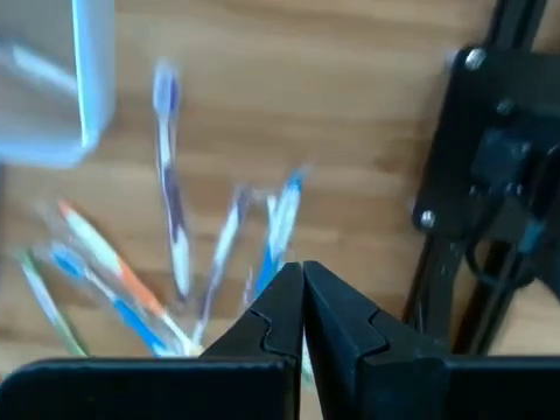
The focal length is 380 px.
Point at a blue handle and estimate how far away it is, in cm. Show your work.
Position in the image: (130, 316)
Opposite edges: (115, 301), (159, 348)
Size in pixels = √((159 − 115)² + (348 − 301)²) = 64 px
Real size ≈ 5.6 cm
Distance from the camera = focal length × real size / size in pixels = 380 × 5.6 / 64 = 33.2 cm
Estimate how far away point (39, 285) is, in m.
0.31
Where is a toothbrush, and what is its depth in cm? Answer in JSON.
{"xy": [166, 89], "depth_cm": 25.7}
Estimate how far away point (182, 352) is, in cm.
33.4
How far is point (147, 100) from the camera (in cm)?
26.0
